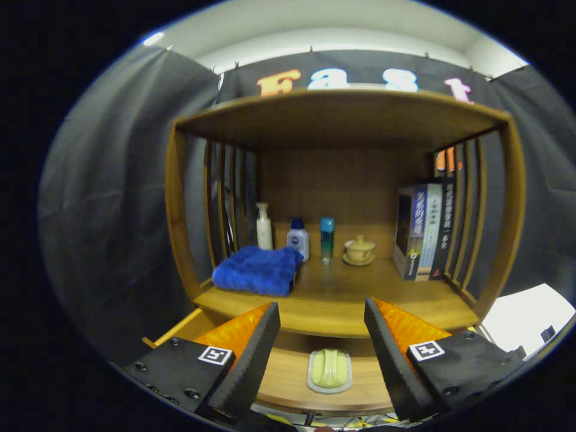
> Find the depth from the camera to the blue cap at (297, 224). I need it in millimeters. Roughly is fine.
~551 mm
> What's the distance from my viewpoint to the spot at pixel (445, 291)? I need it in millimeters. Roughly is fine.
~289 mm
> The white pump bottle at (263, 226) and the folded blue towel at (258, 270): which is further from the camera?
the white pump bottle
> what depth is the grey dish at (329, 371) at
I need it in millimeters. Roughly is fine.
~216 mm
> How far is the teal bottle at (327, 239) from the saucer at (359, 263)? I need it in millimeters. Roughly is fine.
~115 mm
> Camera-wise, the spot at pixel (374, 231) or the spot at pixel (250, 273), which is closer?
the spot at pixel (250, 273)
